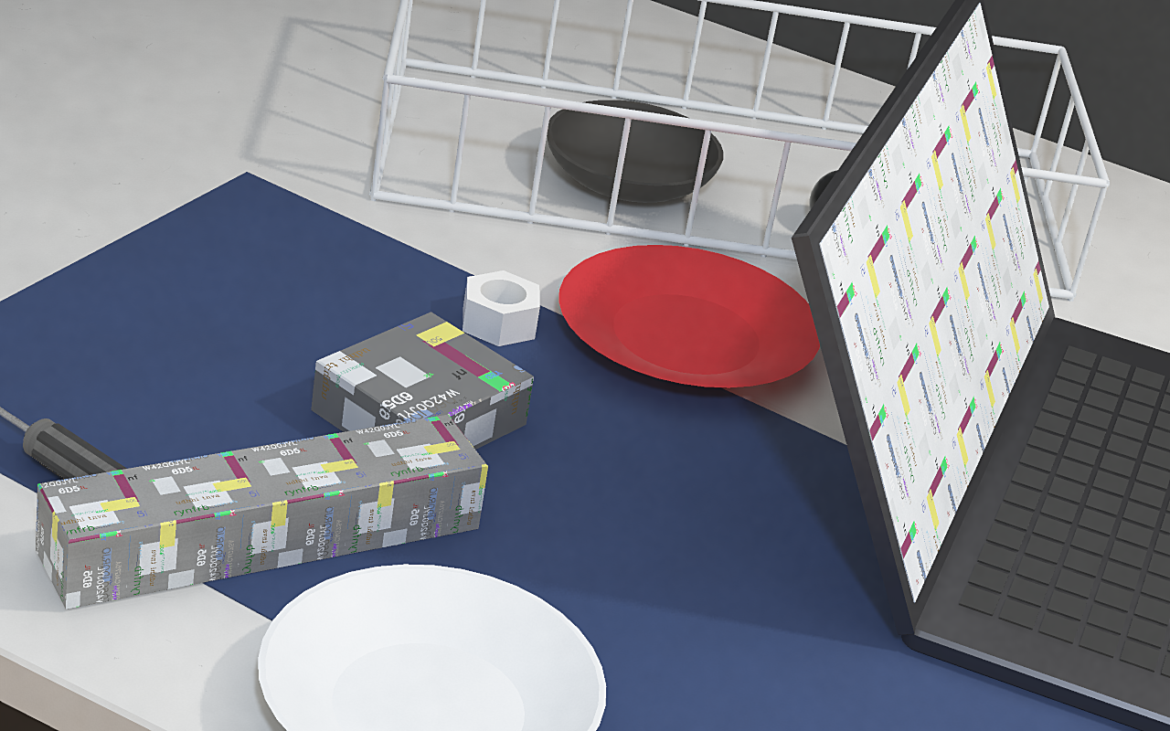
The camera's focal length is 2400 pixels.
Query: distance from the bowl at (648, 153) to the plate at (689, 316)? I need it in mm.
Result: Close to 187 millimeters.
Query: distance from the nut at (501, 308) to the box at (256, 509)? I need it in mm.
Result: Close to 244 millimeters.
Query: distance from the spot at pixel (476, 281) to the spot at pixel (412, 580)? I need it in mm.
Result: Close to 259 millimeters.
